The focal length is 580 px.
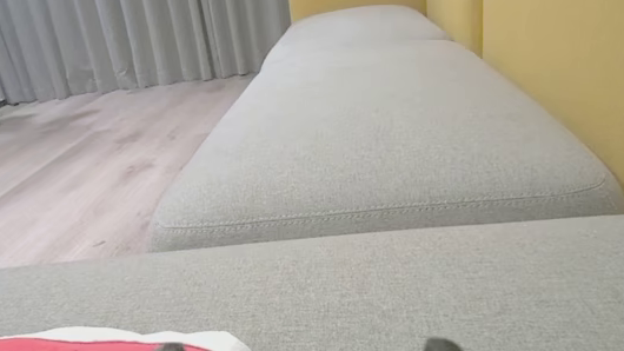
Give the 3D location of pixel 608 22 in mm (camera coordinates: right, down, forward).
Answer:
(360, -180, 768)

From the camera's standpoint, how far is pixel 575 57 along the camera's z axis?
87.8 centimetres

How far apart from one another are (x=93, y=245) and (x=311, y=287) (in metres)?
1.31

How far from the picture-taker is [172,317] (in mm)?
363

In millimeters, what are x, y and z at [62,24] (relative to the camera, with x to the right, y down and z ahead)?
(-1574, -934, 3905)

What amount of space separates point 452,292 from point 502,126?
456 mm

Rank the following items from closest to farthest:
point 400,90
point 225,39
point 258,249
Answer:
point 258,249, point 400,90, point 225,39

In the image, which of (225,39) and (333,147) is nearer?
(333,147)

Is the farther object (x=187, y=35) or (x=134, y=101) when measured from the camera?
(x=187, y=35)

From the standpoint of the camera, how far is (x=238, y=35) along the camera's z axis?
3876 mm

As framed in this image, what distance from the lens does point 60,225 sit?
1713mm

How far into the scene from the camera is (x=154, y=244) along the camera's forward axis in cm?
68.8

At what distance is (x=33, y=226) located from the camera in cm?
173.9

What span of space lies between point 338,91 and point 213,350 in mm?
831

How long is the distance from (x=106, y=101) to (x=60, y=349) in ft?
11.98

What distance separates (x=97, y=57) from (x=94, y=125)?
1090 millimetres

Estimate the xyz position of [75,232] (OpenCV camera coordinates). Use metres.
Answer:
(-0.675, 0.160, 1.644)

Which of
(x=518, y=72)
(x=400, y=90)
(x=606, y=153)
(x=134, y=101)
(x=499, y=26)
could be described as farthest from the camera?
(x=134, y=101)

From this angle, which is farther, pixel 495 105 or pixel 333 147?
pixel 495 105

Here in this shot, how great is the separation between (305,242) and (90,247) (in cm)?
120.1

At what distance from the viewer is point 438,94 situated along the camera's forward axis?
947mm

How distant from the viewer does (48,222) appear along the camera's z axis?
1765mm

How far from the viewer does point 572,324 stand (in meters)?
0.32
